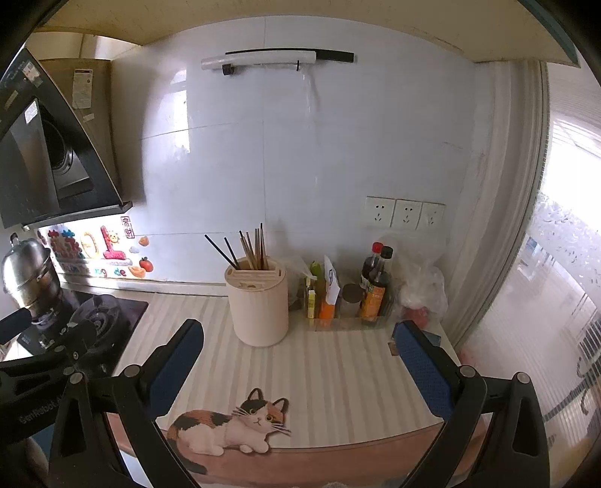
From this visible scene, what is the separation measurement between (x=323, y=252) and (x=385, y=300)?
0.679 feet

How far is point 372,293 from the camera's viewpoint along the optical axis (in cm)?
53.8

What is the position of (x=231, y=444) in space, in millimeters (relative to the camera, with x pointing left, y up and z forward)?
(129, -360, 322)

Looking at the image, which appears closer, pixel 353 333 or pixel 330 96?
pixel 330 96

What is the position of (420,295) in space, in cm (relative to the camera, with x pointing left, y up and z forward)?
(-30.1, -10.0, 51.7)

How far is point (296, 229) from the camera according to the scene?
580 millimetres

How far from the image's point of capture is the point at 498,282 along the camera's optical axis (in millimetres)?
450

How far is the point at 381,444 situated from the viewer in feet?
1.054

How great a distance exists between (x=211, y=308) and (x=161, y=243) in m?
0.243

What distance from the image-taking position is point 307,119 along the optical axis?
1.430 ft

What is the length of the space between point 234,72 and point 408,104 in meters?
0.389

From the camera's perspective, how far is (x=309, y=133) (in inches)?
17.87

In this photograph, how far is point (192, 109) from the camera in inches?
15.96

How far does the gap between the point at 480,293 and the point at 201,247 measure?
2.599ft

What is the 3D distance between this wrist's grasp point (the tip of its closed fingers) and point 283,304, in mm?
385

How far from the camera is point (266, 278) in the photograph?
1.558 feet

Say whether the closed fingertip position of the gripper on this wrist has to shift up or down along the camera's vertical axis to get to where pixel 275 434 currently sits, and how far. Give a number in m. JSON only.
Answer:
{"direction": "down", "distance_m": 0.308}

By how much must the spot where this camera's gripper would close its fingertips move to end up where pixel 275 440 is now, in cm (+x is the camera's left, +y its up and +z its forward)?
(4.5, -31.5, 21.0)

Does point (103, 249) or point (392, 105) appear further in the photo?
point (103, 249)

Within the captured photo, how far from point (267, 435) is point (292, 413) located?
0.233ft

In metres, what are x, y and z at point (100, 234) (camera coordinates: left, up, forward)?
(0.656, 0.071, 0.562)

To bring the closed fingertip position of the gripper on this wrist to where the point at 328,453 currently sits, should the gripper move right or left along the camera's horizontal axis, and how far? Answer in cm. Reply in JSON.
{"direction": "right", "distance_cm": 5.5}

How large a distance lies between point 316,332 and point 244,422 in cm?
29.8

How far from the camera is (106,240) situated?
57.4cm

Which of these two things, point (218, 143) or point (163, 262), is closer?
point (218, 143)
